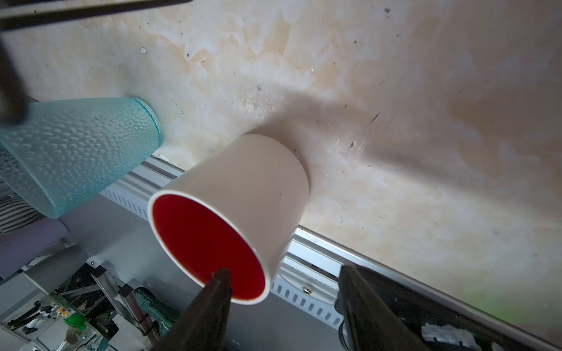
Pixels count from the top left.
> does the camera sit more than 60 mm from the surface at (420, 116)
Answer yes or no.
yes
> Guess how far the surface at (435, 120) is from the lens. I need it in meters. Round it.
0.11
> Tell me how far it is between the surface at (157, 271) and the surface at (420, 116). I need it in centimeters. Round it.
53
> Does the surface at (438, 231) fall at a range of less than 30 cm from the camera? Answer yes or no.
yes
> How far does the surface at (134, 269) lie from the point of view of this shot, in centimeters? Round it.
49
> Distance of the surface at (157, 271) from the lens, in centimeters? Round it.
42
